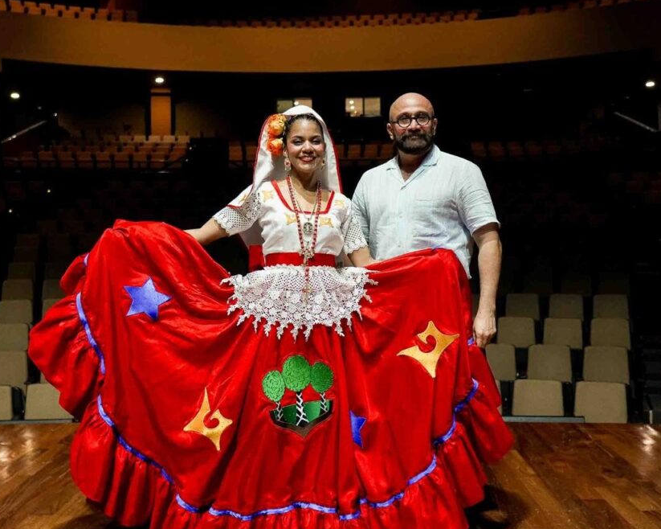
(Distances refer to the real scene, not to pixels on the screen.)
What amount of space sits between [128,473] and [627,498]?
5.02 ft

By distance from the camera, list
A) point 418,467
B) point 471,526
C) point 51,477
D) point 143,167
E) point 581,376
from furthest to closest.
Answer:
point 143,167
point 581,376
point 51,477
point 471,526
point 418,467

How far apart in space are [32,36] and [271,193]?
8.16m

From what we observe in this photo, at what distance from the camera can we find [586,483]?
2.22 m

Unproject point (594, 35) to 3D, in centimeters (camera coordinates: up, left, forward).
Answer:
(283, -327, 812)

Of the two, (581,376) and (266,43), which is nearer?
(581,376)

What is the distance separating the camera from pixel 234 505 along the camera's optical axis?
161 centimetres

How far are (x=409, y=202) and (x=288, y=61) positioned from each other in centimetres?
750

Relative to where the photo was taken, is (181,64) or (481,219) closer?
(481,219)

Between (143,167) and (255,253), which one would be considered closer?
(255,253)

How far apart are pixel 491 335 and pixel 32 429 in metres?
2.20

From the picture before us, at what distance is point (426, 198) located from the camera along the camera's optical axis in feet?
6.59

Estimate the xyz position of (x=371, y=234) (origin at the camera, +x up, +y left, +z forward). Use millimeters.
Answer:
(97, -132, 2116)

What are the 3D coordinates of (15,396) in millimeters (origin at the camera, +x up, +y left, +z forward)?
(-651, 1549, 3277)

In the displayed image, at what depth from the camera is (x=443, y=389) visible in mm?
1639

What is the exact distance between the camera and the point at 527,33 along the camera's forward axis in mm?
8529

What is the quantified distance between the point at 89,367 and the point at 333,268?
0.68 m

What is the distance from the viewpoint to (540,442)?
2728 millimetres

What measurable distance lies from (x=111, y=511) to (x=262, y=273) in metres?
0.70

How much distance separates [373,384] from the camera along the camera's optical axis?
168cm

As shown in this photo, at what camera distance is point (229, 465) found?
1641 millimetres

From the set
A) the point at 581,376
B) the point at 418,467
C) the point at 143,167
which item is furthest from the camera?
the point at 143,167

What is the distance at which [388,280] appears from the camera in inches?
68.4
